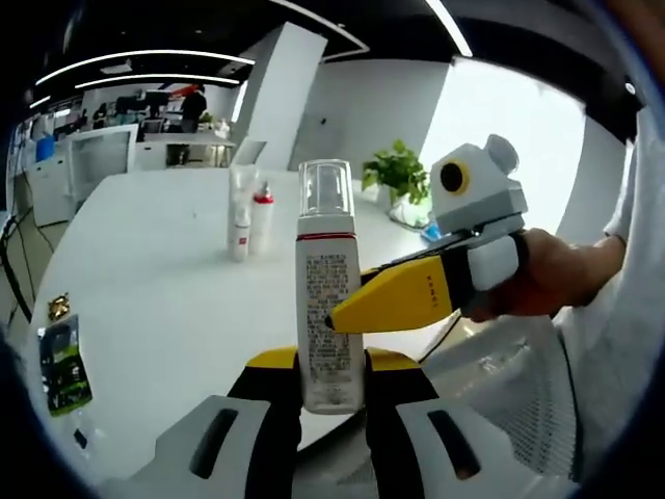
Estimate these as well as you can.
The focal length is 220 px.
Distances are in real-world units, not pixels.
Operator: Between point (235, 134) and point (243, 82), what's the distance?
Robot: 298.3 centimeters.
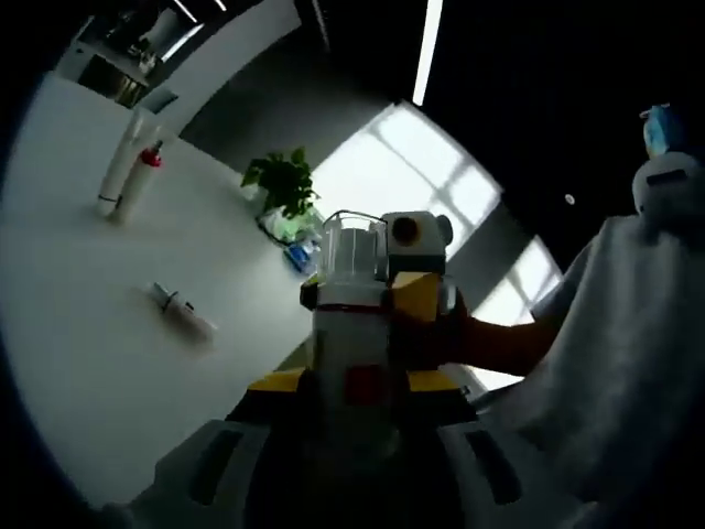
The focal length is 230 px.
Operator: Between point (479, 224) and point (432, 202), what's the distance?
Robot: 62.6 centimeters.
